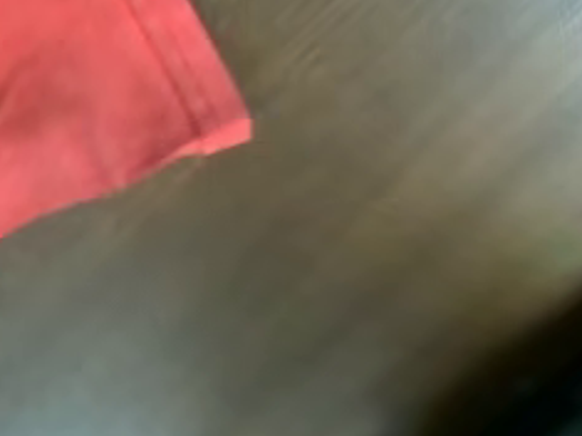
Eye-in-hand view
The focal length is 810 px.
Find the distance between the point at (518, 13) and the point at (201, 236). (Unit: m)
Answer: 0.113
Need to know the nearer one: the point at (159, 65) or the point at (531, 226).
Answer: point at (159, 65)
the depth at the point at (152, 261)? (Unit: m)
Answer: 0.250
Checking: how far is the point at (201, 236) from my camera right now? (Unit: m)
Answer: 0.248
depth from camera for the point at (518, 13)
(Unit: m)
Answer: 0.227
